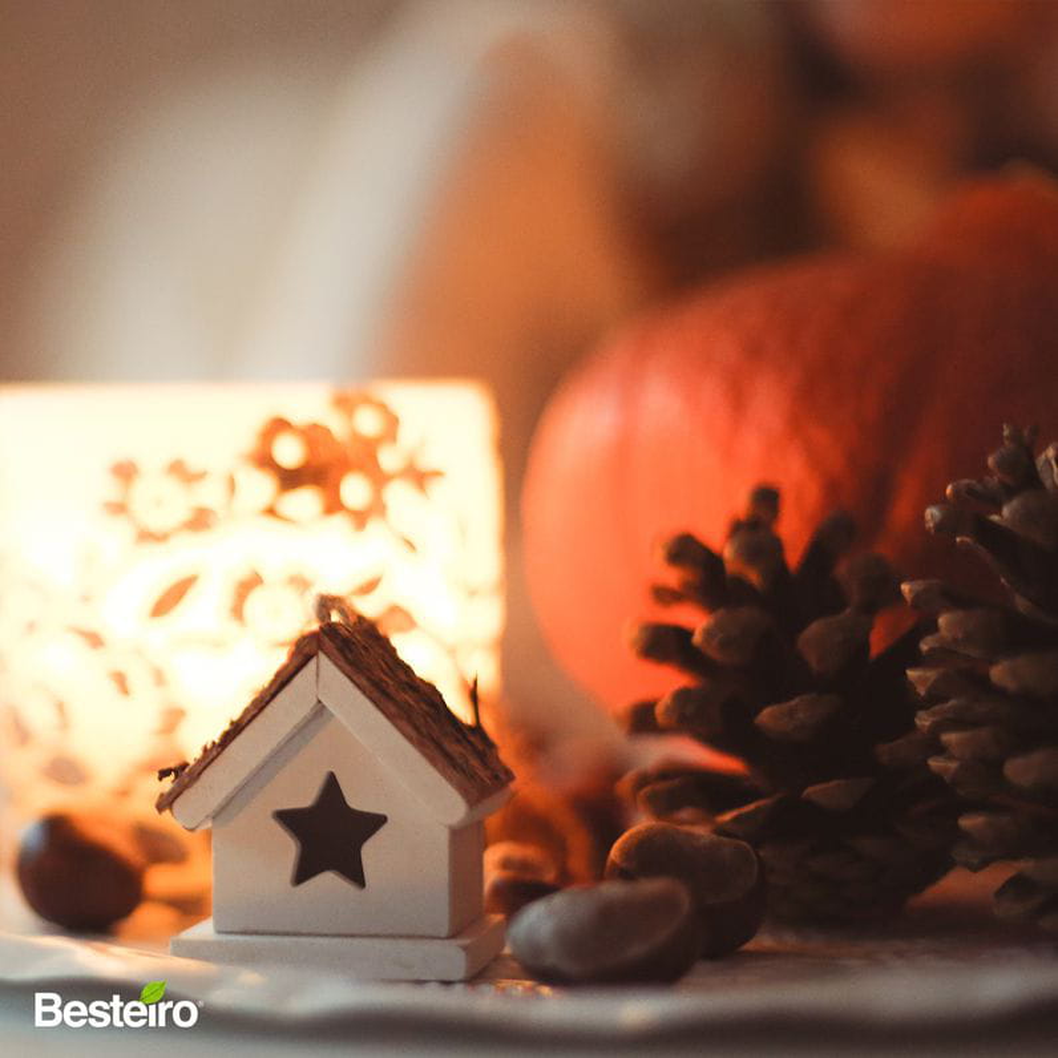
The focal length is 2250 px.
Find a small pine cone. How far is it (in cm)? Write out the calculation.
Location: (795, 718)
Opposite edges: (731, 530), (871, 913)
Span in the image = sqrt((871 - 731)^2 + (913 - 530)^2) = 408 px
True span: about 6.5 cm
Distance from the camera = focal length * true span / span in the image = 2250 * 6.5 / 408 = 35.8 cm
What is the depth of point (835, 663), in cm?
35.3
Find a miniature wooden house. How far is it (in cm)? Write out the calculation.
Location: (346, 819)
Opposite edges: (324, 622), (364, 973)
Span in the image = sqrt((364 - 324)^2 + (973 - 622)^2) = 353 px
True span: about 5.3 cm
Distance from the camera = focal length * true span / span in the image = 2250 * 5.3 / 353 = 33.8 cm
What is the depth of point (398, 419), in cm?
39.9
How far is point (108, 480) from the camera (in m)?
0.39
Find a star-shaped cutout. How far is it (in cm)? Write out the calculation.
Location: (330, 834)
Opposite edges: (327, 772), (346, 880)
Span in the image = sqrt((346 - 327)^2 + (880 - 772)^2) = 110 px
True span: about 1.7 cm
Distance from the camera = focal length * true span / span in the image = 2250 * 1.7 / 110 = 34.8 cm
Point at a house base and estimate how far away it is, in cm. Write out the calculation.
Location: (350, 952)
Opposite edges: (169, 947), (499, 952)
Span in the image = sqrt((499 - 169)^2 + (952 - 947)^2) = 330 px
True span: about 4.9 cm
Distance from the camera = focal length * true span / span in the image = 2250 * 4.9 / 330 = 33.4 cm
